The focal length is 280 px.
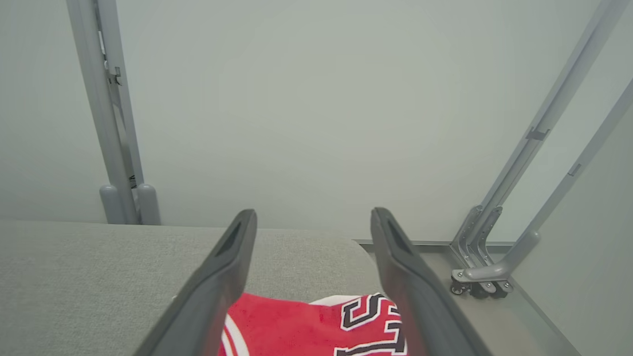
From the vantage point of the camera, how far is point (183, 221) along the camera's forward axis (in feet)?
2.40

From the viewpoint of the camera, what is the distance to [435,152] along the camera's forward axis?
0.73 metres

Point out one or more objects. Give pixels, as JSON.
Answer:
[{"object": "garment", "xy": [298, 336]}]

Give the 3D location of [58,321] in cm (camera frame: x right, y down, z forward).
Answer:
(-24.8, 13.7, 24.8)

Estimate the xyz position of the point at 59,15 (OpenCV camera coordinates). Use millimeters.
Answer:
(-453, -287, 477)

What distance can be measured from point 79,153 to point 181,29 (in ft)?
1.16

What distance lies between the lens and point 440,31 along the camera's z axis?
0.58 meters

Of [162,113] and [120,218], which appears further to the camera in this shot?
[120,218]

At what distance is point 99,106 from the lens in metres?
0.56

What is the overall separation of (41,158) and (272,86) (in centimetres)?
52.7

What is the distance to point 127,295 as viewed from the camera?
28.8cm

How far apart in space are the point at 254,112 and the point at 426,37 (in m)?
0.39

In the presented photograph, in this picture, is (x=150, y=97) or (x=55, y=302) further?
(x=150, y=97)

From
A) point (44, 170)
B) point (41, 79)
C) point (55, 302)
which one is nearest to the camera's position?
point (55, 302)

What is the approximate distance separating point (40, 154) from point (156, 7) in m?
0.41

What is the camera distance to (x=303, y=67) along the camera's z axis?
0.59m

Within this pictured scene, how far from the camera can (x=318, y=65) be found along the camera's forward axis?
595mm

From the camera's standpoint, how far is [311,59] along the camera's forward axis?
0.59 meters
